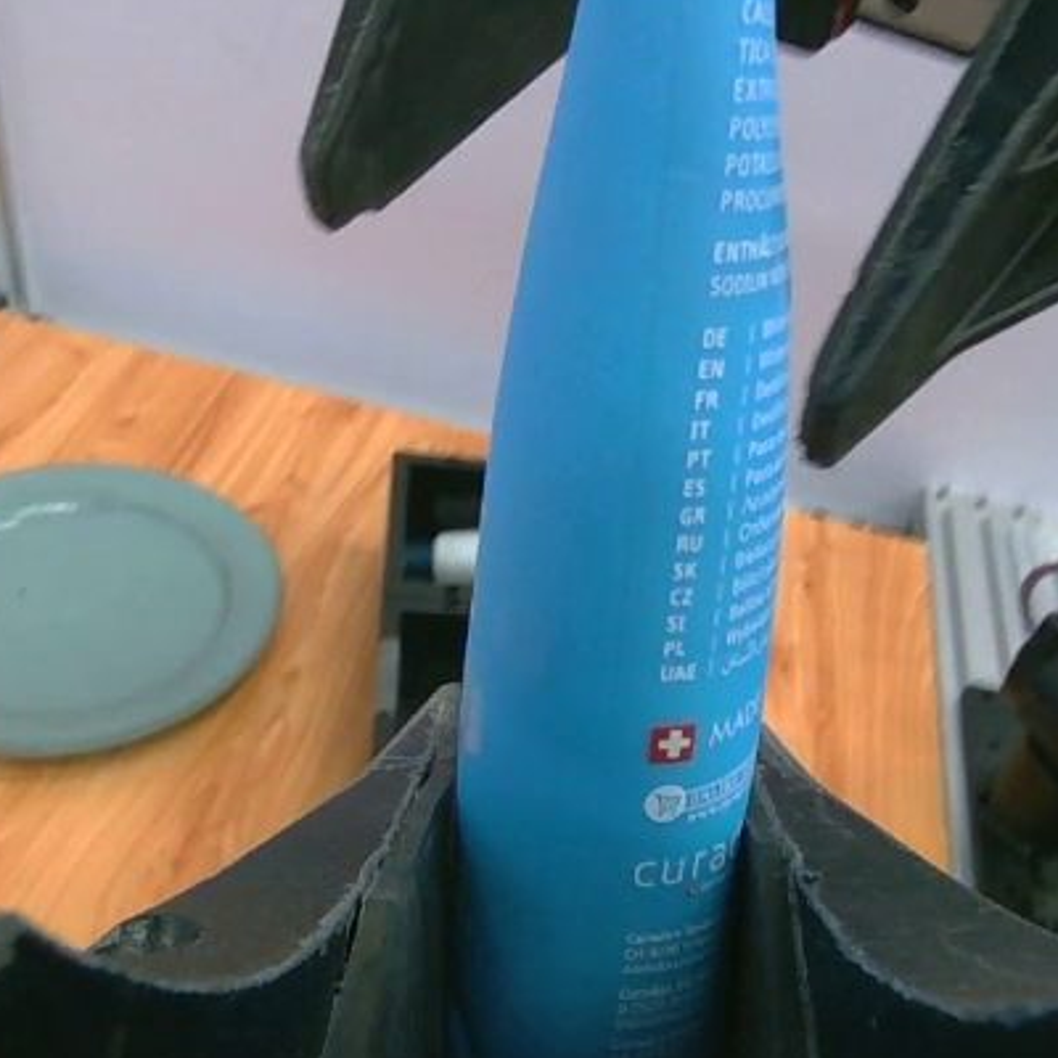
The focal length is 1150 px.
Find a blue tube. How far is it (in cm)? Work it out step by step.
Pixel: (636, 480)
Edge pixels: (480, 550), (777, 581)
Size in pixels = sqrt((777 - 480)^2 + (581 - 550)^2) = 299 px
True size: about 2.3 cm
Depth = focal length * true size / size in pixels = 1150 * 2.3 / 299 = 8.8 cm
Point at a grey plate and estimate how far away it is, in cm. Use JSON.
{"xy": [59, 607], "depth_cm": 61.8}
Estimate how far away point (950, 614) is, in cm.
76.1
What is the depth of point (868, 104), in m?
0.705
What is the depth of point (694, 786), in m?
0.092
